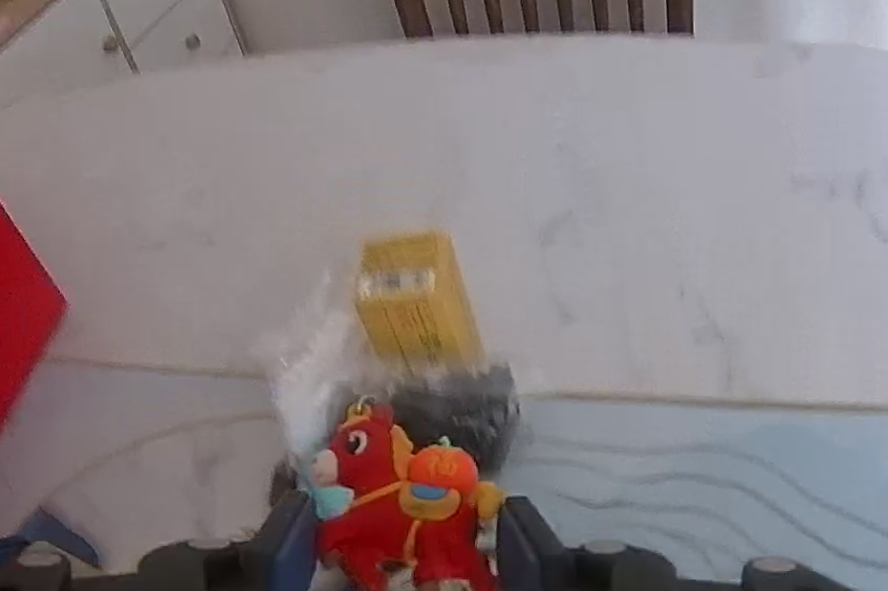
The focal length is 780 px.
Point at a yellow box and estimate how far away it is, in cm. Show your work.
Position in the image: (413, 303)
Endpoints: (394, 236), (430, 368)
Apparent size = √((430 − 394)² + (368 − 236)²) = 137 px
Real size ≈ 4.8 cm
Distance from the camera = focal length × real size ÷ apparent size = 780 × 4.8 ÷ 137 = 27.3 cm
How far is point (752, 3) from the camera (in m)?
1.05
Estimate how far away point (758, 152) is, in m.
0.37
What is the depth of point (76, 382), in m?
0.37
